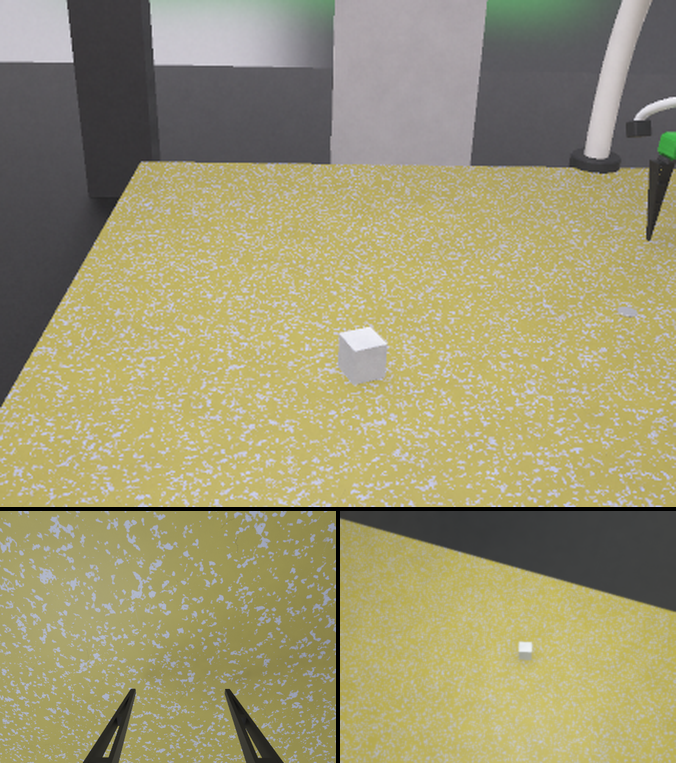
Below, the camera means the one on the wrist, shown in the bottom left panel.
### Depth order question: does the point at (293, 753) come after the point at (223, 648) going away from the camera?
yes

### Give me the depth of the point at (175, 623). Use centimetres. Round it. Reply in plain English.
That's 14 centimetres.

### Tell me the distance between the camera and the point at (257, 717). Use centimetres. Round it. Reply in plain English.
Approximately 17 centimetres.

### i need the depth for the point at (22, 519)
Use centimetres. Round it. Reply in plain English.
Close to 12 centimetres.

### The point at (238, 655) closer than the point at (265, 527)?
no

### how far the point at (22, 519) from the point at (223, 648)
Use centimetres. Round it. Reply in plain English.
Roughly 16 centimetres in a straight line.

